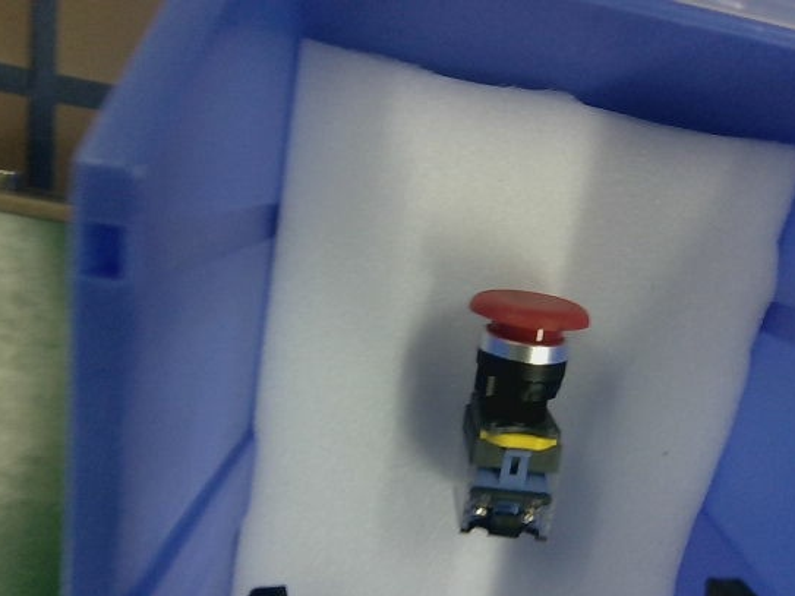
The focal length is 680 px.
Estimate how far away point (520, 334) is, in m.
0.219
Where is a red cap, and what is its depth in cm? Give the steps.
Pixel: (532, 318)
Edge pixels: (471, 307), (586, 326)
Size in the image = sqrt((586 - 471)^2 + (326 - 307)^2) = 117 px
Real size: about 4.0 cm
Depth = focal length * real size / size in the image = 680 * 4.0 / 117 = 23.2 cm
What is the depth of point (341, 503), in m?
0.273
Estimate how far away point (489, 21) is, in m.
0.201
